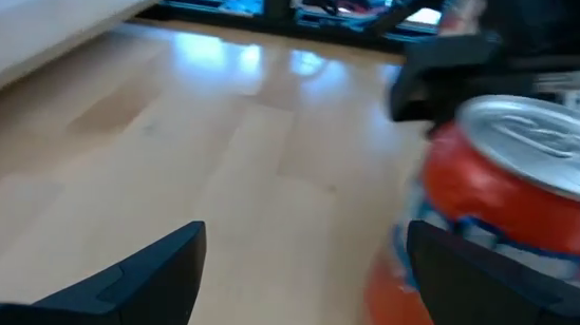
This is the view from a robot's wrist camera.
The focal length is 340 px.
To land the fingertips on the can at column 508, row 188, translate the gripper 5.9 cm to the right, 1.8 cm up and 0.4 cm back.
